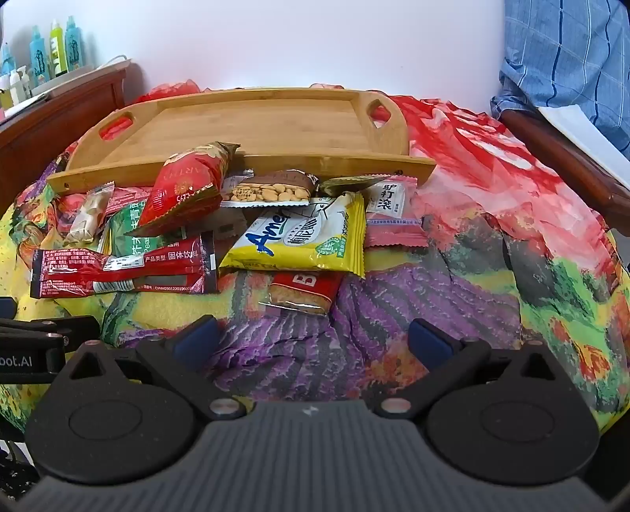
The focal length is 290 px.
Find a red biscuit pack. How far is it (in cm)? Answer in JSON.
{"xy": [303, 291], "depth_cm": 15.3}
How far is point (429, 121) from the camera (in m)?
0.376
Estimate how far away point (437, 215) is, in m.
0.205
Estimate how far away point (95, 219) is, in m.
0.185
